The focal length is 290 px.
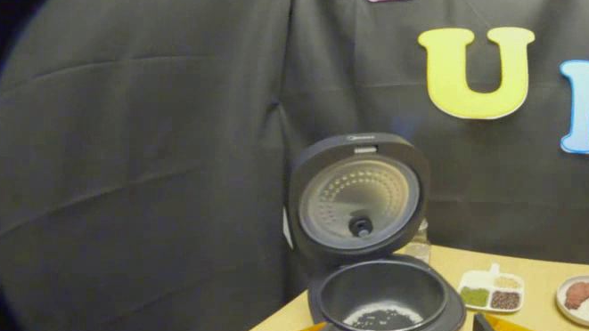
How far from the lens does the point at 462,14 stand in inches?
25.48

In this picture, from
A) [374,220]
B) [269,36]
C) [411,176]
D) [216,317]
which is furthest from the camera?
[269,36]

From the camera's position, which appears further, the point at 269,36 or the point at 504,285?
the point at 269,36

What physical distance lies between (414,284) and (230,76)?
3.030ft

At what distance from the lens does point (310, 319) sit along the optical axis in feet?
1.837

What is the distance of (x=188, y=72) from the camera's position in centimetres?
88.0

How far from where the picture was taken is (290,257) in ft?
3.626

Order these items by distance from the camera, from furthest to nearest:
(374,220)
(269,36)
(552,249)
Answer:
(269,36)
(552,249)
(374,220)

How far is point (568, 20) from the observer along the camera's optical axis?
1.413ft

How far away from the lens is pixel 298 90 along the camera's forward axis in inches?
41.07

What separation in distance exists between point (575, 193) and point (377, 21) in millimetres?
893

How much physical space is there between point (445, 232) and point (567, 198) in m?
0.413

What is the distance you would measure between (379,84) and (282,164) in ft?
1.603

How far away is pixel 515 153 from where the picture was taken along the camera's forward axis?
61.2 cm

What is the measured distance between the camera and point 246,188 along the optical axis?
1.014 metres

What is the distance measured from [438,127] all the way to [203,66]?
2.666 feet

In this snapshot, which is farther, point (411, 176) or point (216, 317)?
point (216, 317)

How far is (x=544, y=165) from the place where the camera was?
55.8 cm

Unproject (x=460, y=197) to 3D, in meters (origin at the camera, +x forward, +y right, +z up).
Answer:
(0.735, 0.488, -0.105)

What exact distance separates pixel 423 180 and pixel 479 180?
1.341ft

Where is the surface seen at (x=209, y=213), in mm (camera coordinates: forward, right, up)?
(930, -297, -170)

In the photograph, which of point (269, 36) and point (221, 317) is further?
point (269, 36)

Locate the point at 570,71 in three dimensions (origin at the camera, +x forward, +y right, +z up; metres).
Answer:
(0.465, 0.711, 0.338)
